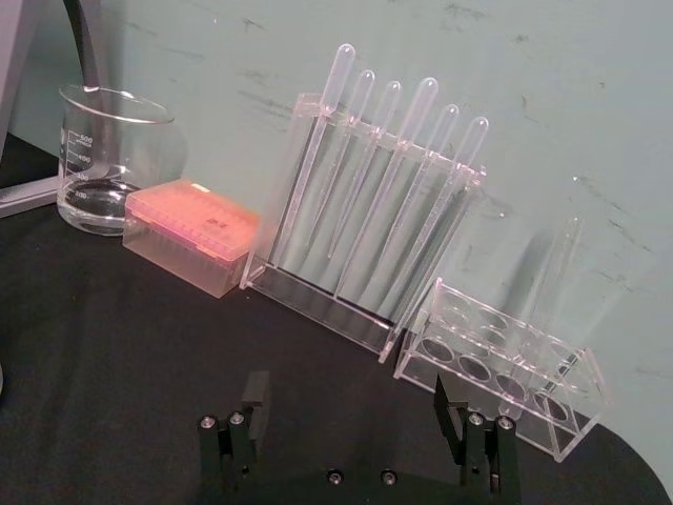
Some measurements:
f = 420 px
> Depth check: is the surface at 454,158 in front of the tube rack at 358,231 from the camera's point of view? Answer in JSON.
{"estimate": true}
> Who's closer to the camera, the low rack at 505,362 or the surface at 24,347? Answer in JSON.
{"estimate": "surface at 24,347"}
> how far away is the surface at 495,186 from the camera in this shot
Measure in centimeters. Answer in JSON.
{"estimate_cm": 36.2}
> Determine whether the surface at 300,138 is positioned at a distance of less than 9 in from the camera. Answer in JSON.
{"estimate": false}
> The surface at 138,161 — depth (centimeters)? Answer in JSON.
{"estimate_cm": 37.2}
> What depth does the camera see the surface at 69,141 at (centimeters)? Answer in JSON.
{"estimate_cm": 35.0}
